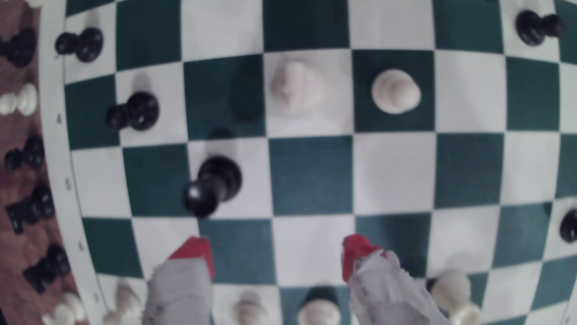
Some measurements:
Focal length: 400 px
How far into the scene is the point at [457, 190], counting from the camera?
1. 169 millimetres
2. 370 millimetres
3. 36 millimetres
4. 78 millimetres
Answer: 1.
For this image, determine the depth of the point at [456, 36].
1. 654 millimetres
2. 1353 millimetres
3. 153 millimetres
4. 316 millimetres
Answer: 3.
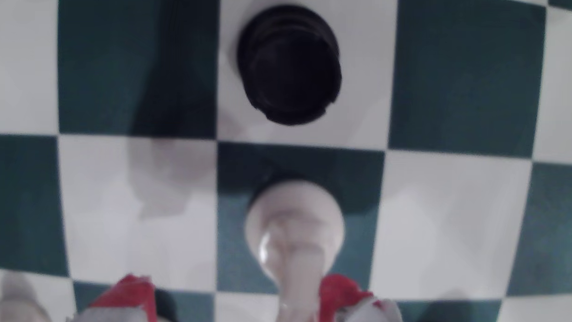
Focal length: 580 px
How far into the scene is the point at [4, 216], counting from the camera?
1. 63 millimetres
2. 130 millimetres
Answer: 2.
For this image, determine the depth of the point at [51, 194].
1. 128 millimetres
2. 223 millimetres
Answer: 1.
